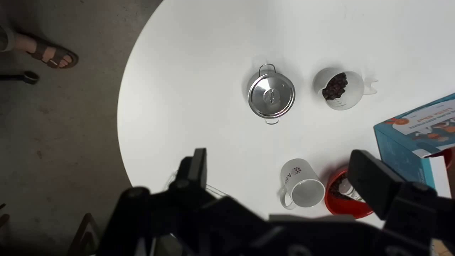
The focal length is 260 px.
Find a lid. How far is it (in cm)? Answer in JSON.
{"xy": [272, 90], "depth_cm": 55.6}
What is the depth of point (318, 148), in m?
0.686
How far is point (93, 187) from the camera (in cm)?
161.8
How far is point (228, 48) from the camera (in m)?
0.581
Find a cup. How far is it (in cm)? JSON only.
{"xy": [304, 187], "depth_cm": 67.2}
